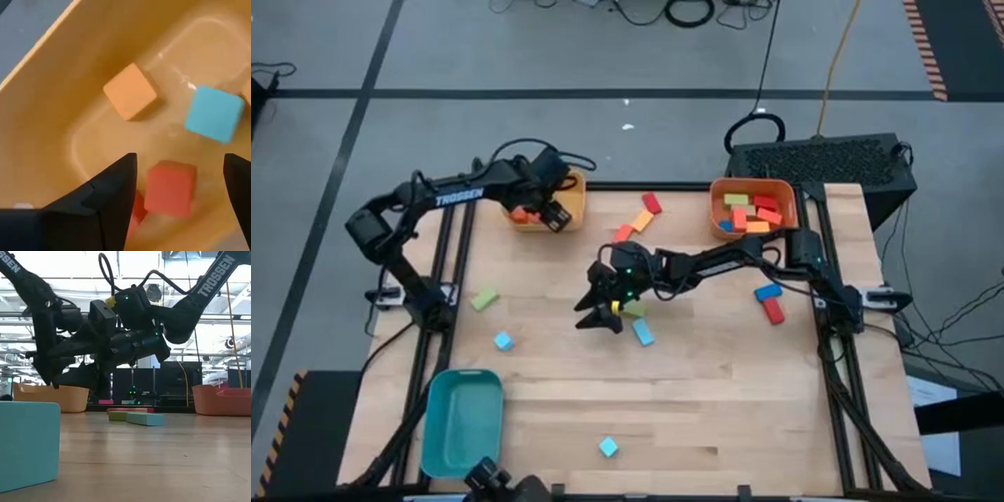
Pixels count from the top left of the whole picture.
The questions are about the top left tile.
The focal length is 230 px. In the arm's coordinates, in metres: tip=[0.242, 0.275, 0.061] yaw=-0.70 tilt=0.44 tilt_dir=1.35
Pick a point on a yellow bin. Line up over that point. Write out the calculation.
Yellow bin: pixel (17, 132)
Spot straight below the gripper: (191, 155)
Offset right in the image ~ -0.114 m
Offset up in the image ~ 0.018 m
Image right, in the arm's axes = (cos(yaw), sin(yaw)) = (cos(-0.70), sin(-0.70)) = (0.765, -0.644)
Image up, in the arm's axes = (-sin(yaw), cos(yaw)) = (0.644, 0.765)
Move = offset right * image right + offset up * image up = -0.114 * (0.765, -0.644) + 0.018 * (0.644, 0.765) = (-0.076, 0.087) m
Goal = tip + move = (0.242, 0.275) + (-0.076, 0.087) = (0.166, 0.362) m
Length of the move = sqrt((-0.076)**2 + 0.087**2) = 0.116 m
Lined up already (within 0.02 m)? 0.116 >= 0.02, so no
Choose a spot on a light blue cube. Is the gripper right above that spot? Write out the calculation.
Light blue cube: pixel (213, 113)
Spot straight below the gripper: (191, 155)
Offset right in the image ~ 0.016 m
Offset up in the image ~ 0.029 m
Image right, in the arm's axes = (cos(yaw), sin(yaw)) = (cos(-0.70), sin(-0.70)) = (0.765, -0.644)
Image up, in the arm's axes = (-sin(yaw), cos(yaw)) = (0.644, 0.765)
Move = offset right * image right + offset up * image up = 0.016 * (0.765, -0.644) + 0.029 * (0.644, 0.765) = (0.031, 0.012) m
Goal = tip + move = (0.242, 0.275) + (0.031, 0.012) = (0.273, 0.287) m
Length of the move = sqrt(0.031**2 + 0.012**2) = 0.033 m
Lined up (within 0.02 m)? 0.033 >= 0.02, so no
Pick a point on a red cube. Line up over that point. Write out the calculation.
Red cube: pixel (170, 188)
Spot straight below the gripper: (191, 155)
Offset right in the image ~ -0.012 m
Offset up in the image ~ -0.019 m
Image right, in the arm's axes = (cos(yaw), sin(yaw)) = (cos(-0.70), sin(-0.70)) = (0.765, -0.644)
Image up, in the arm's axes = (-sin(yaw), cos(yaw)) = (0.644, 0.765)
Move = offset right * image right + offset up * image up = -0.012 * (0.765, -0.644) + (-0.019) * (0.644, 0.765) = (-0.021, -0.007) m
Goal = tip + move = (0.242, 0.275) + (-0.021, -0.007) = (0.221, 0.268) m
Length of the move = sqrt((-0.021)**2 + (-0.007)**2) = 0.022 m
Lined up already (within 0.02 m)? 0.022 >= 0.02, so no
